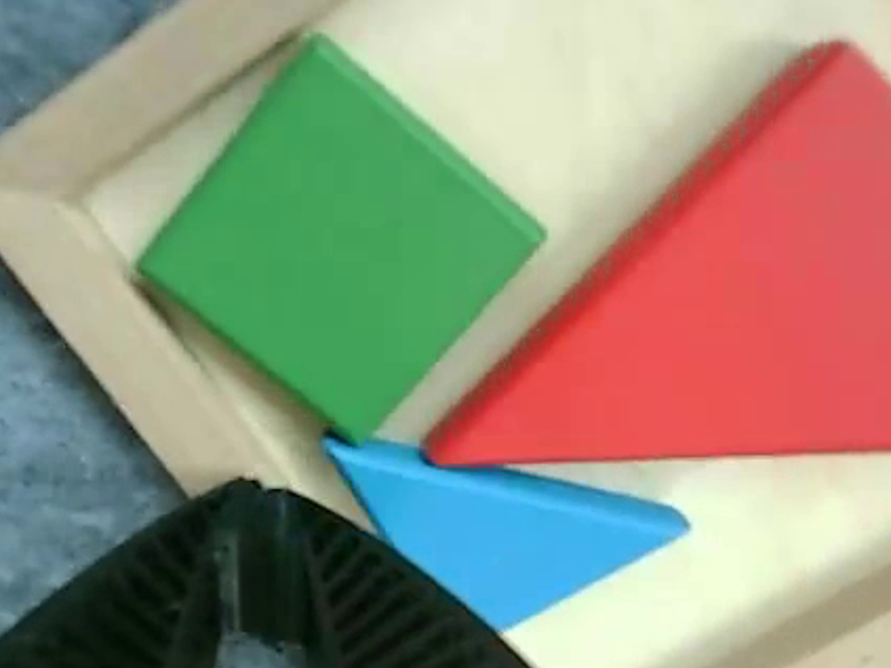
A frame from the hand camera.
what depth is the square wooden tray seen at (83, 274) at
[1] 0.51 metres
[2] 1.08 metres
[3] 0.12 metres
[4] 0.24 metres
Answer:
3
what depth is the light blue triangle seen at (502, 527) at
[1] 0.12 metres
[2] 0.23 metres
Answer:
1
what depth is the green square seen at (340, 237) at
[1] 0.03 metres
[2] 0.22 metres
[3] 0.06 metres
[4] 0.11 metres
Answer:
4
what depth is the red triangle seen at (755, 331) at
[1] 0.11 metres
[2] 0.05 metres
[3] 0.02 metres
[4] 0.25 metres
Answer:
1
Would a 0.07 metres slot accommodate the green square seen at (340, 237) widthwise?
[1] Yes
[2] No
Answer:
1
